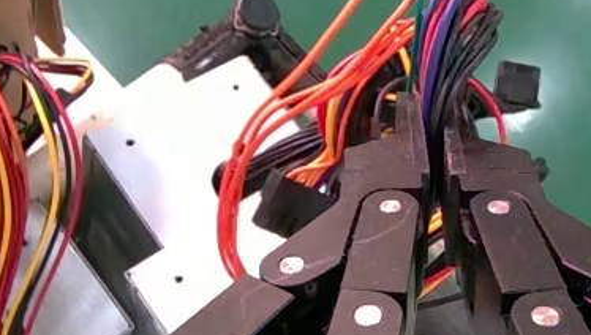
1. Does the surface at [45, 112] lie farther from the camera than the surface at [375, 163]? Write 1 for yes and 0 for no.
1
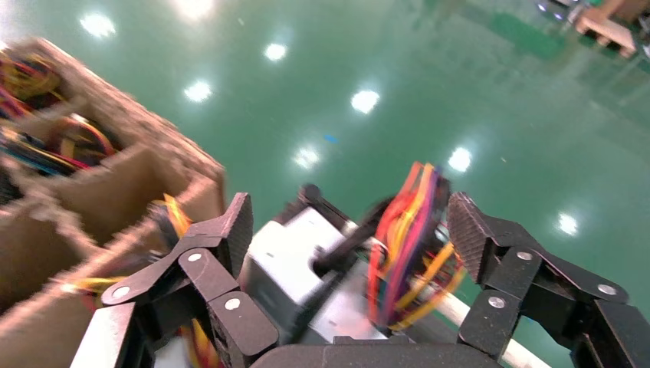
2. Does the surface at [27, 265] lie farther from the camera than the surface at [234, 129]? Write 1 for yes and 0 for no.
0
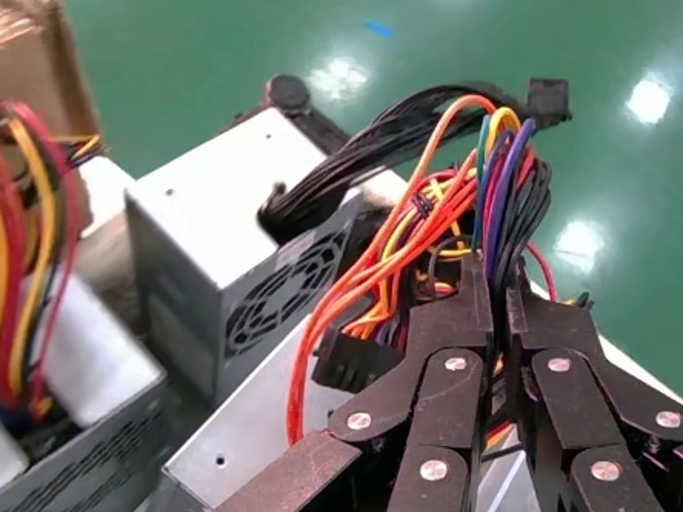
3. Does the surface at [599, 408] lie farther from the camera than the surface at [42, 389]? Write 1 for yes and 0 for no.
0
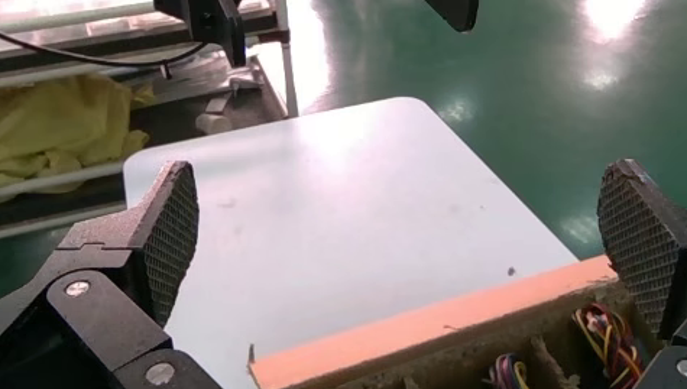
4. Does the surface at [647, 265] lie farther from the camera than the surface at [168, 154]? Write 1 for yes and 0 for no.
0
